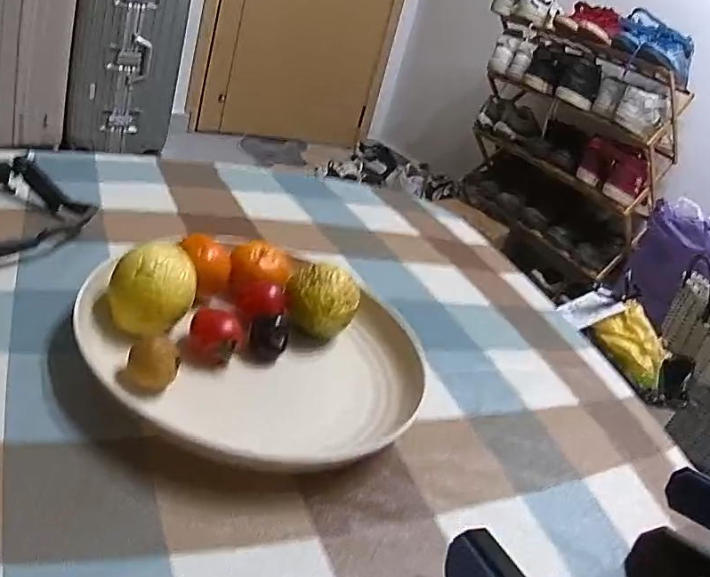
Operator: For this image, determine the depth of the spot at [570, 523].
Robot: 28.0 cm
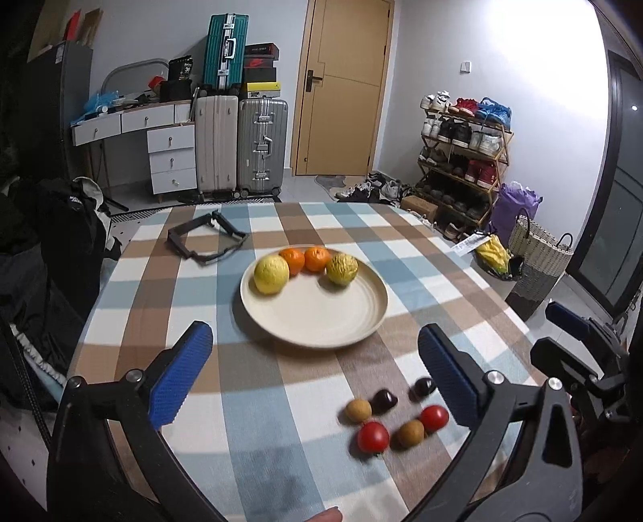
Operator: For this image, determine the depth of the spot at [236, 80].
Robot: 132.4 cm
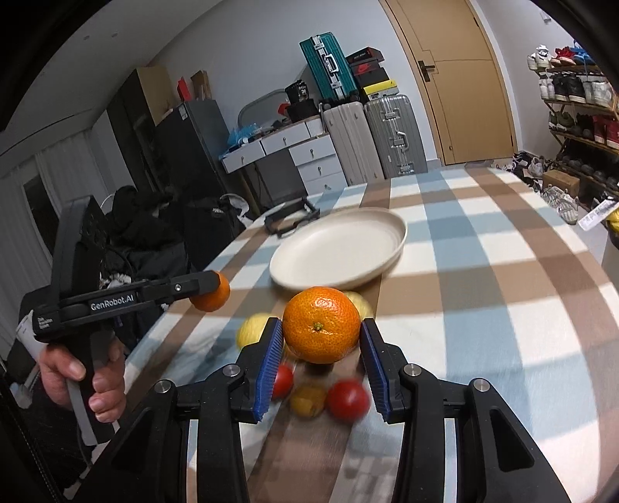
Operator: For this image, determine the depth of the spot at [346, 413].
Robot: 13.3 cm
